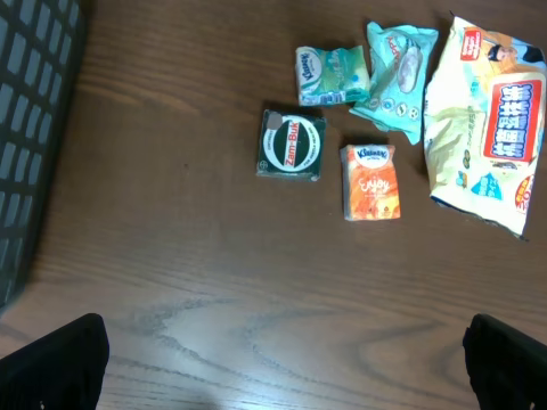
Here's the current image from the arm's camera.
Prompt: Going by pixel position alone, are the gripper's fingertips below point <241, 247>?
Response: Yes.

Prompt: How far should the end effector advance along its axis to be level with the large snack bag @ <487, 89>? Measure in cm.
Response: 32.1 centimeters.

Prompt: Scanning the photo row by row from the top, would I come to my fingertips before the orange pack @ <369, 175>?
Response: No.

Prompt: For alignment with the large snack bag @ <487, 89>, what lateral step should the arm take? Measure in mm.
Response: Right: 209 millimeters.

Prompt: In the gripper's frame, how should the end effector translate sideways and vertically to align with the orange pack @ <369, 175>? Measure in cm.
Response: Right: 8.3 centimeters / down: 5.9 centimeters.

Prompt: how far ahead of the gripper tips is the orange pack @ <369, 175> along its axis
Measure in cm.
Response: 26.2 centimeters.

